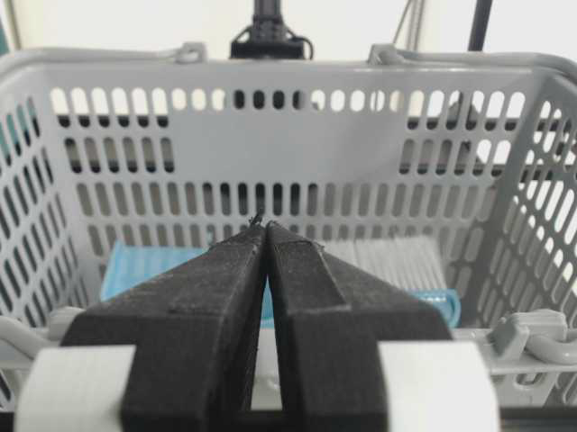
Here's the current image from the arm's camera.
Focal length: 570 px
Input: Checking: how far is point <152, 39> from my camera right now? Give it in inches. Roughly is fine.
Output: Around 43 inches.
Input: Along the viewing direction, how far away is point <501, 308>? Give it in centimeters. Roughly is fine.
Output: I'd say 53 centimeters.
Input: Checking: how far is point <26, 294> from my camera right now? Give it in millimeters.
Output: Approximately 442 millimeters.
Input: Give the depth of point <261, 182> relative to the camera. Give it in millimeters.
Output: It's roughly 519 millimeters from the lens.
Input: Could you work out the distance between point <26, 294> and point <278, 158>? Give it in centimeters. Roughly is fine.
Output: Around 23 centimeters.
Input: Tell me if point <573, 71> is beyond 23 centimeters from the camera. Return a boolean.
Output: True
